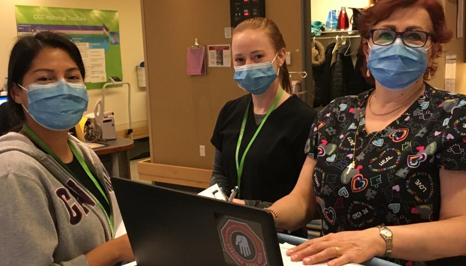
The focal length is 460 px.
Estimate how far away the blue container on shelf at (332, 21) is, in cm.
505.9
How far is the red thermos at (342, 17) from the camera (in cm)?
493.0
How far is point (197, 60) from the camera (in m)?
4.305
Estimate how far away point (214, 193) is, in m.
1.443
